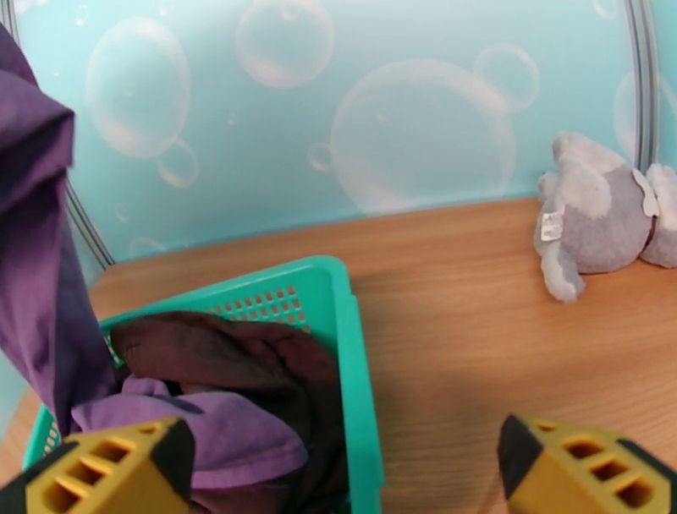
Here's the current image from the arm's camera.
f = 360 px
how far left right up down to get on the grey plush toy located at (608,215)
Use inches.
The move is 9.5 inches to the right and 0.3 inches up.

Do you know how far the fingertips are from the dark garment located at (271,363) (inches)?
About 7.9 inches from the dark garment located at (271,363).

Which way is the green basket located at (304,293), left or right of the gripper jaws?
Hmm, left.

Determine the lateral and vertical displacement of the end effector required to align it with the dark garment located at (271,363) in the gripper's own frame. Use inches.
In the gripper's frame, pointing the fingers straight at the dark garment located at (271,363) calls for a shift of 2.5 inches to the left and 4.4 inches down.

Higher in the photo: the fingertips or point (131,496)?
In the photo, the fingertips appear higher than point (131,496).

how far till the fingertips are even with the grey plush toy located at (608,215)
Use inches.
Something like 7.6 inches.

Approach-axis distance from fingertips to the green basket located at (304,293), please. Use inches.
About 7.9 inches, forward only.

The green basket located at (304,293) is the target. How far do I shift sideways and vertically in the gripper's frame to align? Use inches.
Aligning the claw with the green basket located at (304,293) in the end effector's frame takes 1.5 inches to the left and 2.9 inches down.

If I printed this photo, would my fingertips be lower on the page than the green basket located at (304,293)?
Yes.

